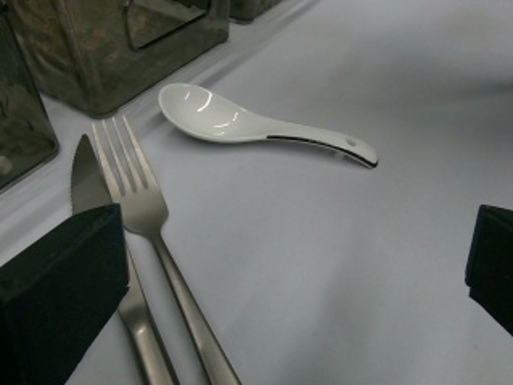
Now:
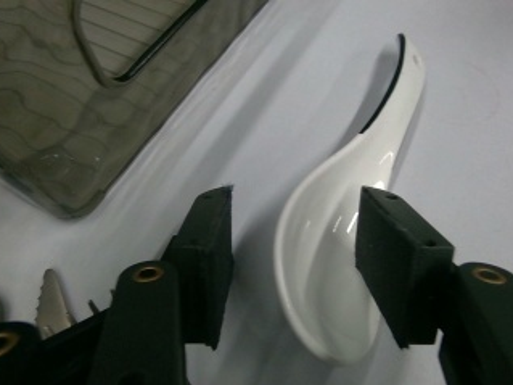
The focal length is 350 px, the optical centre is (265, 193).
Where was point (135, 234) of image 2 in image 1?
[131, 127]
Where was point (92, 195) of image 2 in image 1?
[111, 108]
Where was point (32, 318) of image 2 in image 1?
[71, 152]
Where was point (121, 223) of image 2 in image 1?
[124, 122]
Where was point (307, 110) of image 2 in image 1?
[235, 89]
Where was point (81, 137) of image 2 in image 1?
[114, 70]
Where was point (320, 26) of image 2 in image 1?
[251, 56]
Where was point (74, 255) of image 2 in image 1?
[97, 132]
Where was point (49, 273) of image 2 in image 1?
[82, 136]
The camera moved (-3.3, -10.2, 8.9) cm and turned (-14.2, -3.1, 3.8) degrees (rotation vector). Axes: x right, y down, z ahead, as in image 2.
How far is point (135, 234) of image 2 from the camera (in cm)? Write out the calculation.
Same point in image 1: (131, 127)
Lens distortion: small
Without the rotation = (131, 127) rotated by (14.2, 3.1, -3.8) degrees = (136, 43)
Parallax in y = 43 - 234 = -191 px
Pixels from centre = 43 - 193 = -150 px
Depth = (focal length * move down - pixels from centre * move ahead) / parallax = (350 * (-10.2) - (-150) * 8.9) / (-191) = (-3570 - (-1335)) / (-191) = -2235 / (-191) = 11.7 cm
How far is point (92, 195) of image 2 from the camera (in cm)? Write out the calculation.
Same point in image 1: (111, 108)
Lens distortion: small
Without the rotation = (111, 108) rotated by (14.2, 3.1, -3.8) degrees = (111, 23)
Parallax in y = 23 - 195 = -172 px
Pixels from centre = 23 - 193 = -170 px
Depth = (focal length * move down - pixels from centre * move ahead) / parallax = (350 * (-10.2) - (-170) * 8.9) / (-172) = (-3570 - (-1513)) / (-172) = -2057 / (-172) = 12.0 cm
